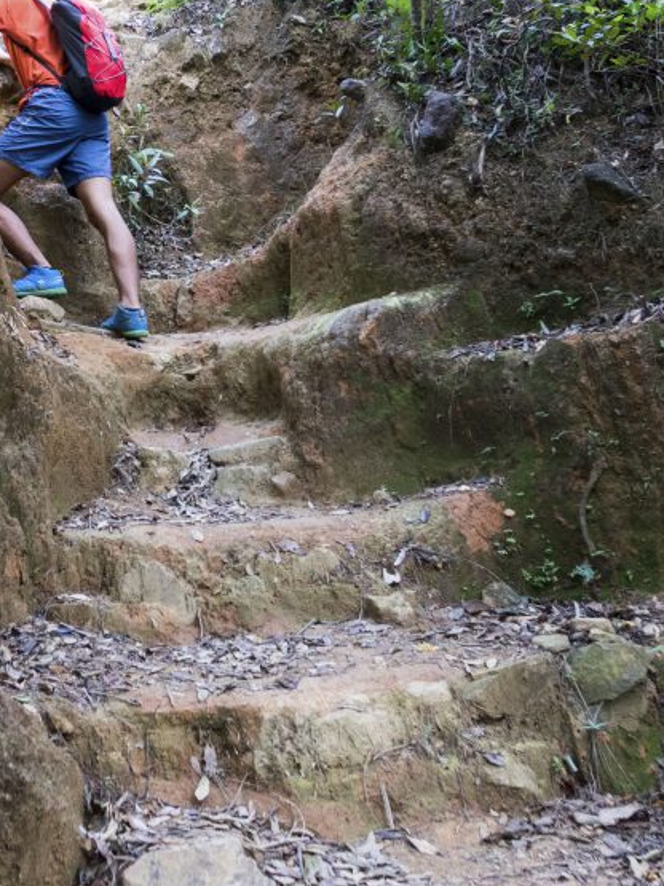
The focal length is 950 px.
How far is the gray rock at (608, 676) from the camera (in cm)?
334.6
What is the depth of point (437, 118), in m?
5.31
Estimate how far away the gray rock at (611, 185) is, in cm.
459.4
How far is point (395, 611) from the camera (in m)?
3.96
